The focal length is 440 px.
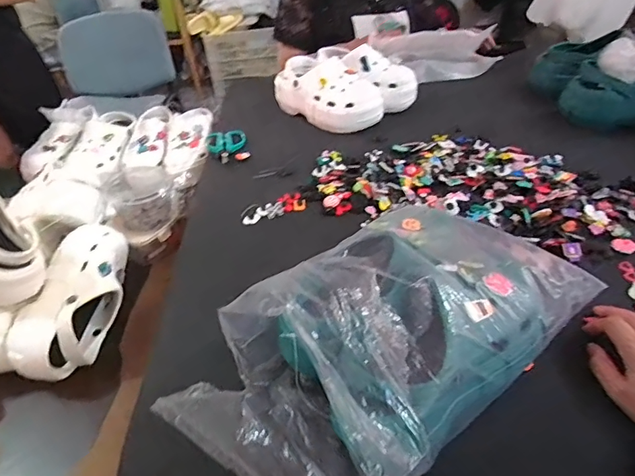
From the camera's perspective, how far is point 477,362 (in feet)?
1.310

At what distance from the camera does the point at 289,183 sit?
765 millimetres

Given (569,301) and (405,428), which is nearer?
(405,428)

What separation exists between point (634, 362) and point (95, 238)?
27.83 inches

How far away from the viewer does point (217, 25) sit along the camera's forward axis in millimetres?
2477

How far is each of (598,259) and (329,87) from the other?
0.546m

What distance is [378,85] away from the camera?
2.983ft

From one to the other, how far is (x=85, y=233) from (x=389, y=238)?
1.647ft

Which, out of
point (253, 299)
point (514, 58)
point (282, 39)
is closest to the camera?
point (253, 299)

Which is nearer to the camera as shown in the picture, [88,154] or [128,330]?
[128,330]

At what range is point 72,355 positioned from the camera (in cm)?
58.1

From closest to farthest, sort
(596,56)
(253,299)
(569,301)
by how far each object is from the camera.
(253,299) → (569,301) → (596,56)

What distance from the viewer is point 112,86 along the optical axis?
182.0cm

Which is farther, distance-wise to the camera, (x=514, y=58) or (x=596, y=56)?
(x=514, y=58)

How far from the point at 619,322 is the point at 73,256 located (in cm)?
70.4

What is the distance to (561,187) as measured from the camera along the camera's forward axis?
70.5 cm

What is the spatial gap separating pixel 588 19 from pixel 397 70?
0.617 m

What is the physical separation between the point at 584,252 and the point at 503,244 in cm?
17.4

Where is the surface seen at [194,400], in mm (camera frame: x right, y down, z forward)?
(-130, 170, 453)

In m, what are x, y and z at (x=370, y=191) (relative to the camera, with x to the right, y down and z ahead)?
(0.083, -0.075, 0.717)

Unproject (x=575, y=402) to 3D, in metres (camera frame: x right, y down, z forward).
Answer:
(0.274, 0.176, 0.486)

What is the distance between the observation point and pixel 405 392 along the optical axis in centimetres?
35.9

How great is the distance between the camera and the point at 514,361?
0.429 meters
